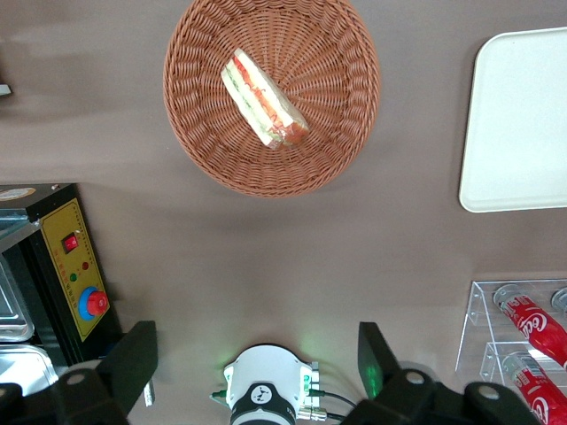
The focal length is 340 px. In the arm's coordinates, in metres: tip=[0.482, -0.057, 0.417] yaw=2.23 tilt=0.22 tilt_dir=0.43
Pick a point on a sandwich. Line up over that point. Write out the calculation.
Sandwich: pixel (263, 97)
Going straight down, the gripper lands at: (289, 154)
Gap right in the picture ≈ -0.028 m
Gap up in the picture ≈ 0.088 m
Picture right, in the arm's axes = (cos(yaw), sin(yaw)) = (cos(2.23), sin(2.23)) = (-0.612, 0.790)
Picture up, in the arm's axes = (-sin(yaw), cos(yaw)) = (-0.790, -0.612)
Move = gap right * picture right + gap up * picture up = -0.028 * (-0.612, 0.790) + 0.088 * (-0.790, -0.612) = (-0.052, -0.076) m
Target = tip + move = (0.482, -0.057) + (-0.052, -0.076) = (0.430, -0.133) m
Distance to move = sqrt((-0.052)^2 + (-0.076)^2) = 0.092 m
Lined up to begin with (within 0.02 m)? 0.092 >= 0.02, so no
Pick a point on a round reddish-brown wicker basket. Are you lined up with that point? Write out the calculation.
Round reddish-brown wicker basket: pixel (196, 142)
Going straight down, the gripper lands at: (289, 154)
Gap right in the picture ≈ -0.136 m
Gap up in the picture ≈ 0.024 m
Picture right, in the arm's axes = (cos(yaw), sin(yaw)) = (cos(2.23), sin(2.23)) = (-0.612, 0.790)
Picture up, in the arm's axes = (-sin(yaw), cos(yaw)) = (-0.790, -0.612)
Move = gap right * picture right + gap up * picture up = -0.136 * (-0.612, 0.790) + 0.024 * (-0.790, -0.612) = (0.064, -0.122) m
Target = tip + move = (0.482, -0.057) + (0.064, -0.122) = (0.546, -0.179) m
Distance to move = sqrt(0.064^2 + (-0.122)^2) = 0.138 m
Lined up (within 0.02 m)? 0.138 >= 0.02, so no
